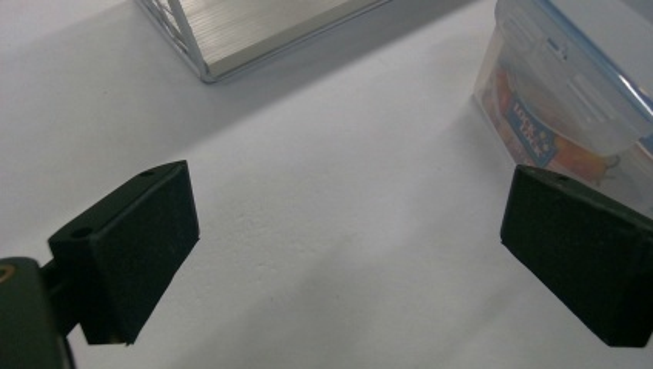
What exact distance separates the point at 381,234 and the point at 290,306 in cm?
4.9

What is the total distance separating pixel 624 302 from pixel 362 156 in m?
0.123

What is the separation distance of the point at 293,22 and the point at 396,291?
183mm

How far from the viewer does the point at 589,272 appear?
0.231ft

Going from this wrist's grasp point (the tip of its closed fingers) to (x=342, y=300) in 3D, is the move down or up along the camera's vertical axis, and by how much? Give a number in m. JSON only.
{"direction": "down", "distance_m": 0.044}

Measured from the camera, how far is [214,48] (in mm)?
212

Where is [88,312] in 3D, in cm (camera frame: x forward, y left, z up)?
(6.3, 4.6, -2.5)

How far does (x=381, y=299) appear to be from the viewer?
0.133 m

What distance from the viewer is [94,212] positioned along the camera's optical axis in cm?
6.8

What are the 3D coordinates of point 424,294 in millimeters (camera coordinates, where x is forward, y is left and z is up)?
(133, -39, -44)

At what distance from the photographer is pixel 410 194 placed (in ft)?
0.522

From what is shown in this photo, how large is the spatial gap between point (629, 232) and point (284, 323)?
10.9cm

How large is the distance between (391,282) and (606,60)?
106 millimetres

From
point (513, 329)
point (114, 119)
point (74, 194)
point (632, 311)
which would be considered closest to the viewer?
point (632, 311)

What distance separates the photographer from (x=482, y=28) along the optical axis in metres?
0.232

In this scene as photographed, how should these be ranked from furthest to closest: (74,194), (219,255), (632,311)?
1. (74,194)
2. (219,255)
3. (632,311)

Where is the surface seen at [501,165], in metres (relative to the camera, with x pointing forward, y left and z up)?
(0.166, -0.087, 0.010)

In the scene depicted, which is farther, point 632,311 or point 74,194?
point 74,194

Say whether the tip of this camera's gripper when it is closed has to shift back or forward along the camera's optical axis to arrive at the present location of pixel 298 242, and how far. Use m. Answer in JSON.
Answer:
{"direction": "forward", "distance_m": 0.037}

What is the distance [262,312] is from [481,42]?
216 millimetres

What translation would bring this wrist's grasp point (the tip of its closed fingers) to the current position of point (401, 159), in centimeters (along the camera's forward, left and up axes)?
(6.0, -2.8, 1.5)

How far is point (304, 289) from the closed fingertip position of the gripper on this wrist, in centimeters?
5.2

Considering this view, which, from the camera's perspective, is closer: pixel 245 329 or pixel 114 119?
pixel 245 329

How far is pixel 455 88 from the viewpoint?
199 mm

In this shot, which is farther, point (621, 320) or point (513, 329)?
point (513, 329)

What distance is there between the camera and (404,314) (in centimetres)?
12.9

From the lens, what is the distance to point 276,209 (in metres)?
0.158
